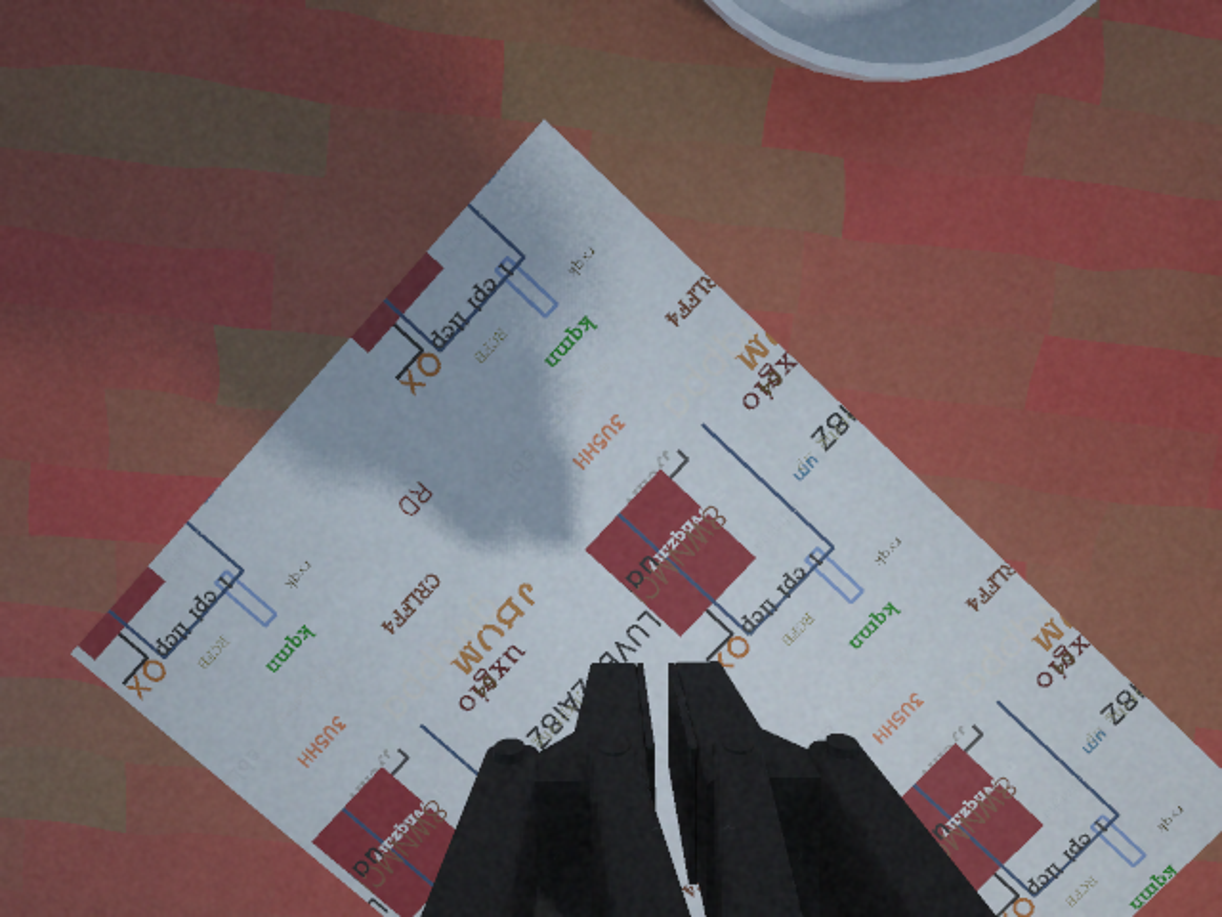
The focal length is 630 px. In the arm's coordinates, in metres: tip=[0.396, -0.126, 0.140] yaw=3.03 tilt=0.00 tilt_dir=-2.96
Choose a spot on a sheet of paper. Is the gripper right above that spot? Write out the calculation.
Sheet of paper: at (621, 522)
Where the gripper would land: (639, 617)
Error right in the picture ≈ -0.005 m
Error up in the picture ≈ 0.029 m
Picture right, in the arm's axes = (cos(yaw), sin(yaw)) = (cos(3.03), sin(3.03)) = (-0.994, 0.111)
Picture up, in the arm's axes = (-sin(yaw), cos(yaw)) = (-0.111, -0.994)
Move = error right × picture right + error up × picture up = -0.005 × (-0.994, 0.111) + 0.029 × (-0.111, -0.994) = (0.002, -0.029) m
Target = tip + move = (0.396, -0.126) + (0.002, -0.029) = (0.398, -0.155) m
Length of the move = √(0.002² + (-0.029)²) = 0.029 m
Lined up (within 0.02 m)? 0.029 ≥ 0.02, so no
